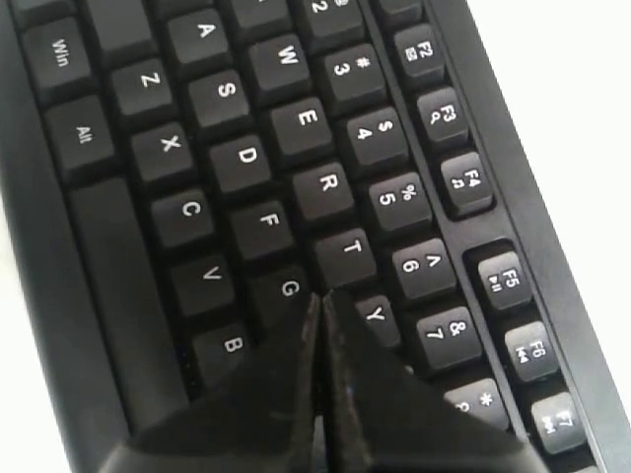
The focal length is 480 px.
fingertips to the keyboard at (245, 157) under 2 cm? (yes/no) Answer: no
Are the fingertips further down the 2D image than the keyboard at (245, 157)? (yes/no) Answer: yes
